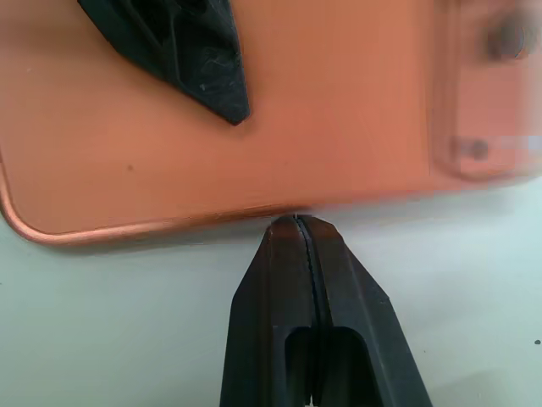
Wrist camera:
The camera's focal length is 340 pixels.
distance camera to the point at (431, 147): 0.11 meters
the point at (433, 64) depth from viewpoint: 0.11 meters
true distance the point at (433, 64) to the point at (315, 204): 0.06 meters
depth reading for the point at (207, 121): 0.09 meters
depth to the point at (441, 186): 0.11 meters
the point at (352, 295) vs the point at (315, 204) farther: the point at (315, 204)
